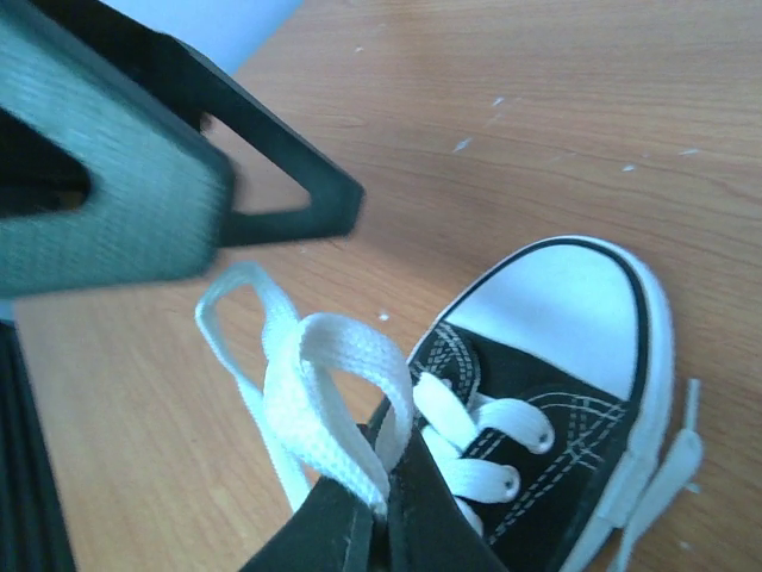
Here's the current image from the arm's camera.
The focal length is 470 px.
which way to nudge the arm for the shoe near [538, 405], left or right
Right.

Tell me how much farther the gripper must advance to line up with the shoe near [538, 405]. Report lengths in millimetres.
About 36 millimetres.

